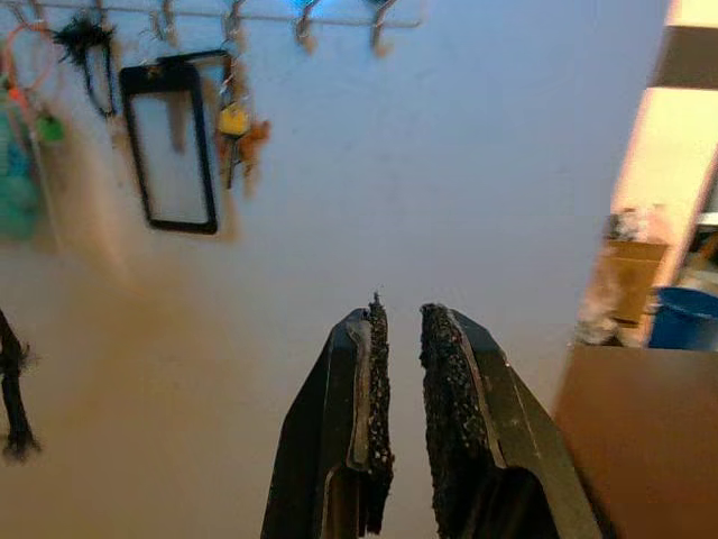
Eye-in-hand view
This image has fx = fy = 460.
Input: Give the depth of the surface at (226, 99) relative to the camera. Report lengths in cm. A rough figure will do. Answer in JSON.
Output: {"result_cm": 32}
Input: closer to camera: the surface at (39, 133) or the surface at (287, 477)? Answer in JSON.
Output: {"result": "surface at (287, 477)"}
Input: Is it the case that the surface at (500, 183) is closer to the camera than the surface at (290, 457)? Answer in JSON.
Output: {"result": false}
